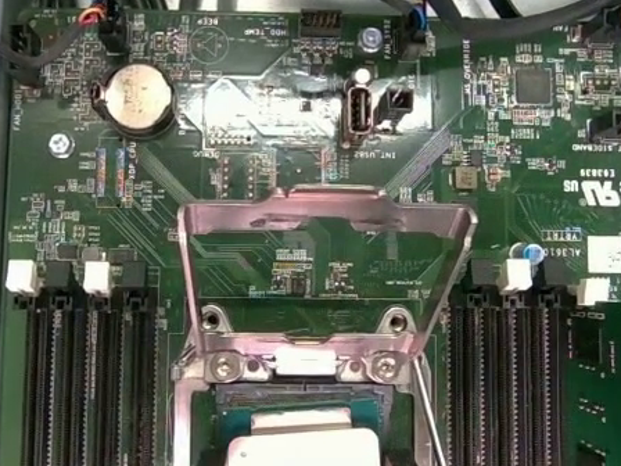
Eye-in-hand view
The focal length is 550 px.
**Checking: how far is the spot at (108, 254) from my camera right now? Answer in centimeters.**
16.2 cm

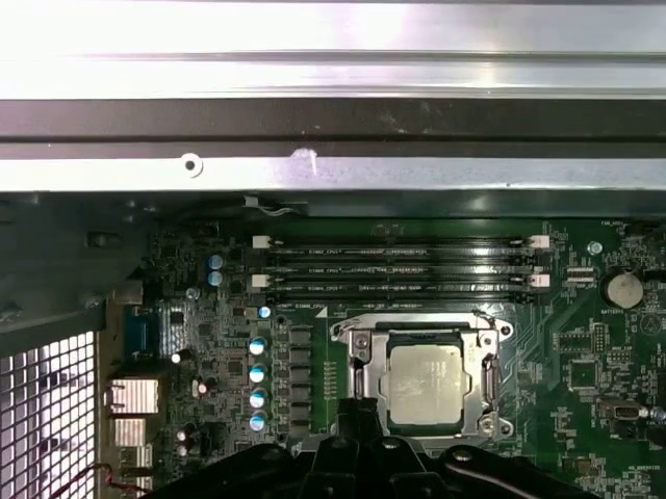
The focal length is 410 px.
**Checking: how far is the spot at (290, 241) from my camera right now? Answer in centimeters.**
23.4 cm

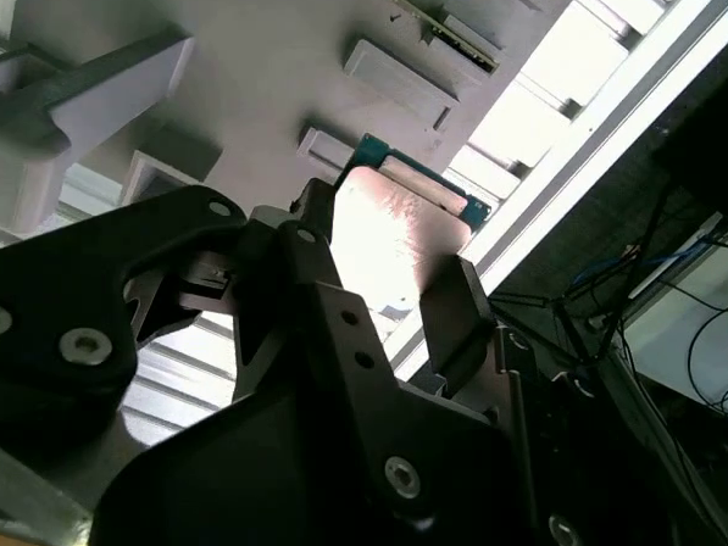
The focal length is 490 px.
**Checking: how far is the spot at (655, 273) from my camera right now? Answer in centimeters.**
104.2 cm

